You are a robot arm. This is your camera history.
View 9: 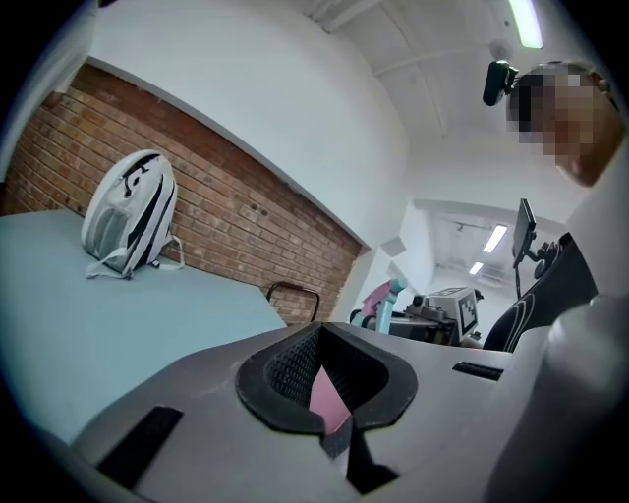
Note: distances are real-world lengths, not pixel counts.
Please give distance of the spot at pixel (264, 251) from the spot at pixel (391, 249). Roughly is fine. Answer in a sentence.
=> The segment joining the spot at pixel (264, 251) and the spot at pixel (391, 249) has a length of 1.3 metres.
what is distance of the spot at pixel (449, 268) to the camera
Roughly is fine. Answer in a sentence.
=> Seen from the camera, the spot at pixel (449, 268) lies at a depth of 4.6 metres.
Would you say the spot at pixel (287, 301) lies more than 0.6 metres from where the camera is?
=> yes
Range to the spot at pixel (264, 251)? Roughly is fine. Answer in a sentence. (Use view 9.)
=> The camera sees the spot at pixel (264, 251) at a depth of 0.9 metres.
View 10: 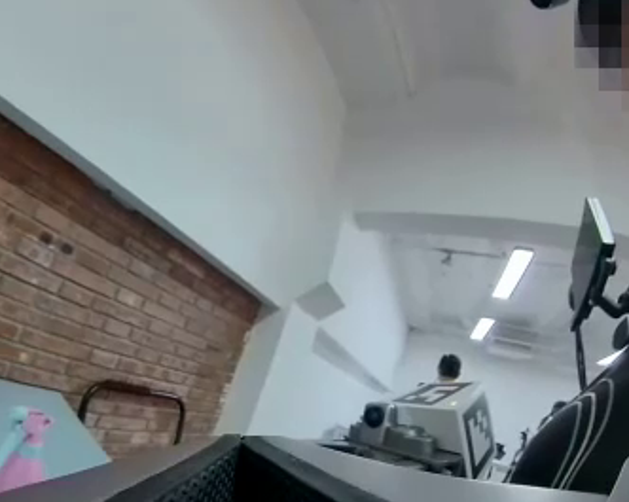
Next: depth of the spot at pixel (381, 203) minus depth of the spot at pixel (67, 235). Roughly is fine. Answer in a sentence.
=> How much farther the spot at pixel (381, 203) is than the spot at pixel (67, 235) from the camera: 1.2 metres.
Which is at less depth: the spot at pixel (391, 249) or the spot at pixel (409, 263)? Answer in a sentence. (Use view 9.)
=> Weighing the spot at pixel (391, 249) against the spot at pixel (409, 263) for camera distance, the nearer is the spot at pixel (391, 249).
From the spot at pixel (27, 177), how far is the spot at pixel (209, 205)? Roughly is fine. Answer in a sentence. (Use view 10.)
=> The straight-line distance between the spot at pixel (27, 177) and the spot at pixel (209, 205) is 0.6 metres.
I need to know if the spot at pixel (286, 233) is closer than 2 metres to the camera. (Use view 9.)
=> yes
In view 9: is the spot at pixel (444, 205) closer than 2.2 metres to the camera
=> yes
